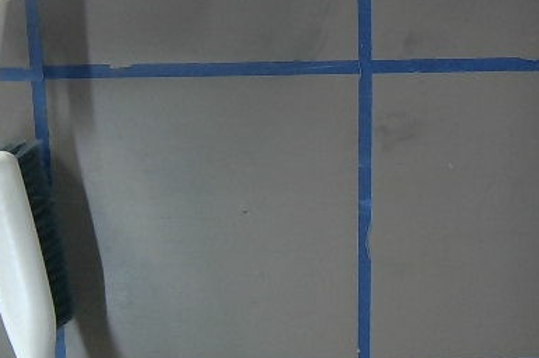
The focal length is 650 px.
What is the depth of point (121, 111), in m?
0.49
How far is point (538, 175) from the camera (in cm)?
49.7
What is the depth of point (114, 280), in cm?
51.0
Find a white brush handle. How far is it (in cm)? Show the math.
Pixel: (3, 217)
Endpoints: (6, 330), (55, 320)
Size in pixels = sqrt((55 - 6)^2 + (330 - 320)^2) = 50 px
Actual size ≈ 3.4 cm
Distance from the camera = focal length * actual size / size in pixels = 650 * 3.4 / 50 = 44.2 cm
